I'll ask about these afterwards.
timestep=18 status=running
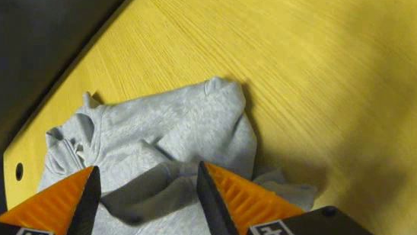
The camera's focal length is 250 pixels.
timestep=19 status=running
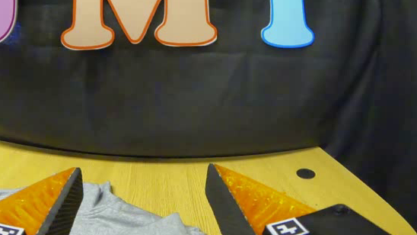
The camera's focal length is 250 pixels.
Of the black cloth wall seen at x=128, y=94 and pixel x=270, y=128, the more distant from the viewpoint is pixel x=270, y=128.
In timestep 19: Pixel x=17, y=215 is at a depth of 0.069 m.
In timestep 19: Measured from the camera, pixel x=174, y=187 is 0.556 m away.
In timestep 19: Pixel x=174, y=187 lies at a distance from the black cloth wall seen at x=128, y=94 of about 0.273 m.
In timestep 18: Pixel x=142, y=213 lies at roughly 0.144 m from the camera.
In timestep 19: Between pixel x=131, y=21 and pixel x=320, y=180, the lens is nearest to pixel x=131, y=21.
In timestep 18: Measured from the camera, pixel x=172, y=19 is 0.333 m away.
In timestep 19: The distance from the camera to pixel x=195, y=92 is 0.578 m.
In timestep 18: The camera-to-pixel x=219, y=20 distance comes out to 0.287 m.
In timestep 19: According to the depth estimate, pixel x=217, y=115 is 0.612 m from the camera.
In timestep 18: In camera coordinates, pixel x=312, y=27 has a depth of 0.223 m.
